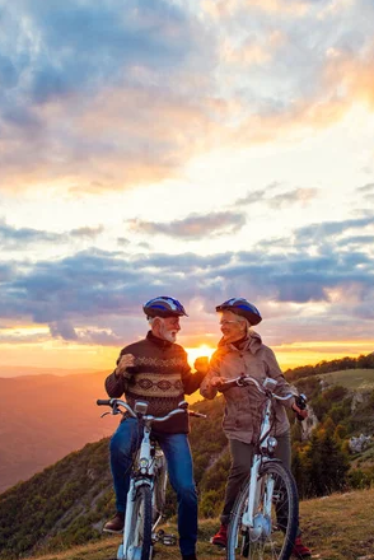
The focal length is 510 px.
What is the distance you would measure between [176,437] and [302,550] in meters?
1.99

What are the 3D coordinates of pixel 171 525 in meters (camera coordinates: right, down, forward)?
(-0.28, 4.28, 8.72)

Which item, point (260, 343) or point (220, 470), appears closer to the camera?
point (260, 343)

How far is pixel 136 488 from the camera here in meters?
4.86

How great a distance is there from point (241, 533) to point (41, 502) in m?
62.0

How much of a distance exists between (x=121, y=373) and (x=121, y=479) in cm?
120

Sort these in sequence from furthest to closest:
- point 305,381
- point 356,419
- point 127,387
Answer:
point 305,381, point 356,419, point 127,387

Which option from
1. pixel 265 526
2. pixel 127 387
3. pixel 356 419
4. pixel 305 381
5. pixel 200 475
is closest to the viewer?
pixel 265 526

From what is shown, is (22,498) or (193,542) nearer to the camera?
(193,542)

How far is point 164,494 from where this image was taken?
601 centimetres

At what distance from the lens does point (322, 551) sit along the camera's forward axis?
592cm

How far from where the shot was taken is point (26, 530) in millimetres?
53926

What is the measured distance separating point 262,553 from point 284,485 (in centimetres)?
72

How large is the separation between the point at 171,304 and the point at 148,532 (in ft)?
8.27

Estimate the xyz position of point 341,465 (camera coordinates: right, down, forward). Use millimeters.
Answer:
(6002, 7240, 19677)

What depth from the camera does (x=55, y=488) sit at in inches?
2496

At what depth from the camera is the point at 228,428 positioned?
604 cm

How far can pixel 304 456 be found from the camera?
2029 centimetres

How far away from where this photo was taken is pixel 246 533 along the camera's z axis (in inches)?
206

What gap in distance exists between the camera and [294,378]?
76.4 m

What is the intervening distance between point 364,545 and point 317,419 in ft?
136

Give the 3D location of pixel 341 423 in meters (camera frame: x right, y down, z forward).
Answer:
(12.06, 11.28, 39.71)
